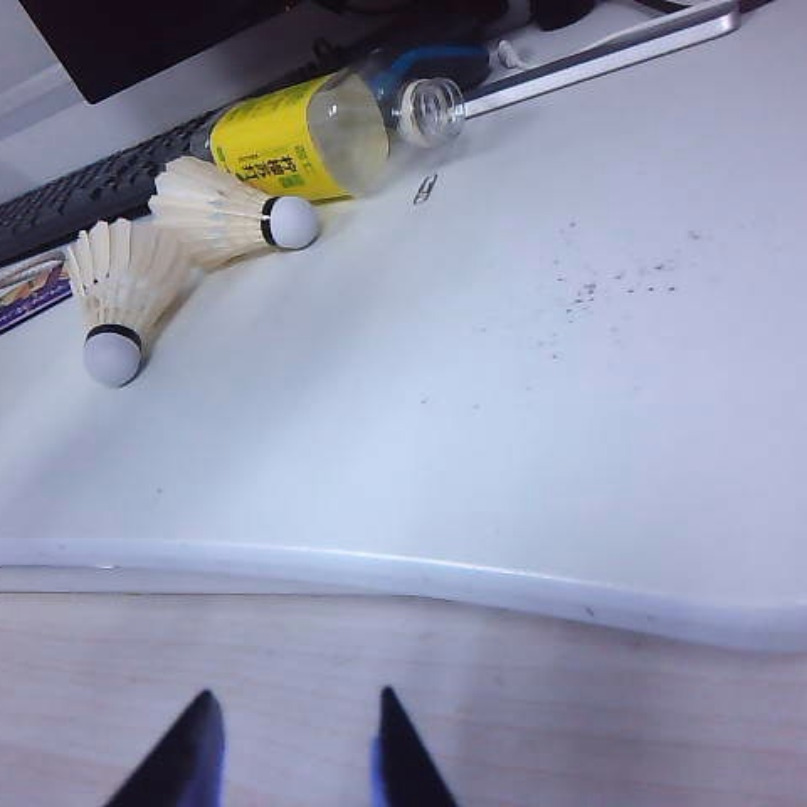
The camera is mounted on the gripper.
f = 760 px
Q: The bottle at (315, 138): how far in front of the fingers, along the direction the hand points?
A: Approx. 0.349 m
